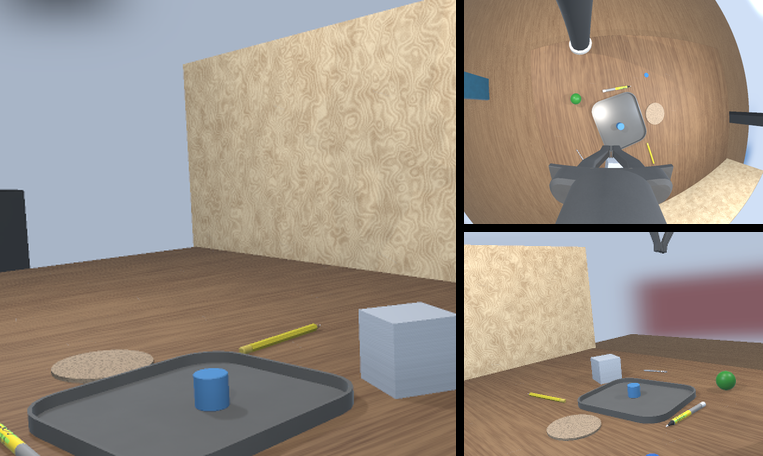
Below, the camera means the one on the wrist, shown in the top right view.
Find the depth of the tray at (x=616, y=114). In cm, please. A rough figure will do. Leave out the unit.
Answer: 47
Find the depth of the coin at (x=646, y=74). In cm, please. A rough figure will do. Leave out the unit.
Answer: 49
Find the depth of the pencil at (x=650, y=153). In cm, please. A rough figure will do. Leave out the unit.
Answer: 51
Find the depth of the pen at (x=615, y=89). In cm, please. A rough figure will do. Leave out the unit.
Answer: 46
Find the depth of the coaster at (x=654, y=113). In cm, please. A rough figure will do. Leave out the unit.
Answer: 51
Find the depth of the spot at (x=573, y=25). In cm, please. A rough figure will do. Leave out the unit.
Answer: 23
